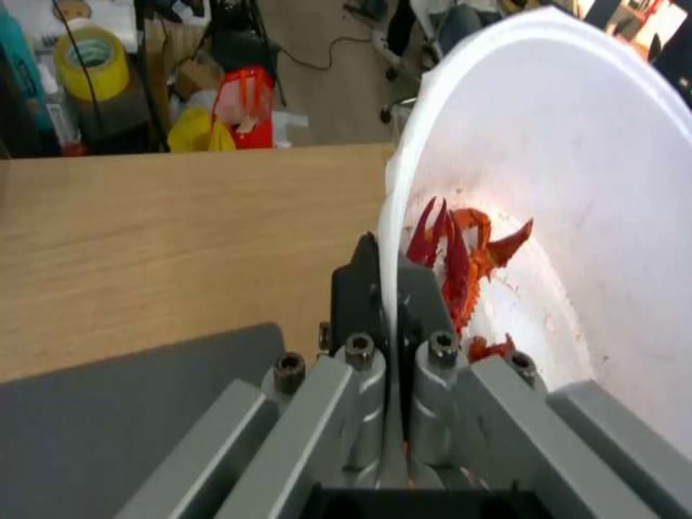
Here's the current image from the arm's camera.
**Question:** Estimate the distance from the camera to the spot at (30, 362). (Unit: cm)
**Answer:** 40.4 cm

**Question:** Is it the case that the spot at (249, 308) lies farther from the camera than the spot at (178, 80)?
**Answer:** nope

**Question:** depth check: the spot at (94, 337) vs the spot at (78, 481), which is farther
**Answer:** the spot at (94, 337)

